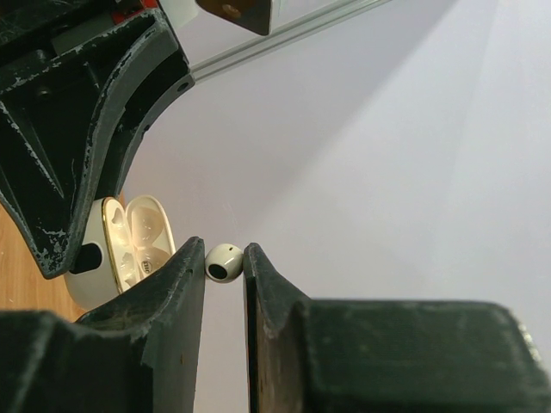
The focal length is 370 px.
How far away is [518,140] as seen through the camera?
67.2 cm

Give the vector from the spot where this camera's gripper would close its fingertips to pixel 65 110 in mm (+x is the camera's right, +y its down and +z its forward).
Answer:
(-70, -59, 2)

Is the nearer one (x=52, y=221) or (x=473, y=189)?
(x=52, y=221)

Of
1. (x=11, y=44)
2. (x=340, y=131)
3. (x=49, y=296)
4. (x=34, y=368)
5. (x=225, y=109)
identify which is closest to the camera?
(x=34, y=368)

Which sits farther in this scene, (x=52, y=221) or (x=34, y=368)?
(x=52, y=221)

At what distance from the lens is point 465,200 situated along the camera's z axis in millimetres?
662

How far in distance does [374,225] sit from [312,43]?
42.7 cm

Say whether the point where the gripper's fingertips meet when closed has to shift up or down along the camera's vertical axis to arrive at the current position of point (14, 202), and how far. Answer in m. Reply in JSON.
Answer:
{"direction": "up", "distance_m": 0.019}

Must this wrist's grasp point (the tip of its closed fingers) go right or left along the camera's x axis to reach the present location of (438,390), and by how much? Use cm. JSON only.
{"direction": "right", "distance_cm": 3.4}

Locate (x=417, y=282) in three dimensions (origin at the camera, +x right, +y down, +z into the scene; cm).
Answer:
(23.3, 12.7, 63.9)

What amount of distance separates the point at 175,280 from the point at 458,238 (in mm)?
640

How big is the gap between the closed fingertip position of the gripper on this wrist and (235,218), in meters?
0.59

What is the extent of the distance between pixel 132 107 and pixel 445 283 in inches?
23.33

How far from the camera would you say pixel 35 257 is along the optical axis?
0.506 ft

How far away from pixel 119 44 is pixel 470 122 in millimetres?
697

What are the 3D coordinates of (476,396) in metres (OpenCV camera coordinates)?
(0.016, 0.015, 0.031)

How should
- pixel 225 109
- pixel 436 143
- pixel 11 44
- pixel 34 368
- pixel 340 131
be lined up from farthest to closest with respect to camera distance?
pixel 225 109 > pixel 340 131 > pixel 436 143 > pixel 11 44 > pixel 34 368

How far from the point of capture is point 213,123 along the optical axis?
81.5 centimetres

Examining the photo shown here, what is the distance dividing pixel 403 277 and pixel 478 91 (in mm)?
371

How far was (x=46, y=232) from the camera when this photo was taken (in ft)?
0.51

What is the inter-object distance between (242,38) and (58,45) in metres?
0.73

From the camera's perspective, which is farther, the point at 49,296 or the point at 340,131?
the point at 340,131

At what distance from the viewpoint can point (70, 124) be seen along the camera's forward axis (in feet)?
0.49

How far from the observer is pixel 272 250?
706 mm

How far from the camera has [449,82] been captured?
727 millimetres

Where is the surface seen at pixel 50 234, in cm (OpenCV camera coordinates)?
(-10.0, 1.2, 15.4)

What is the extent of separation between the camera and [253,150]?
2.540ft
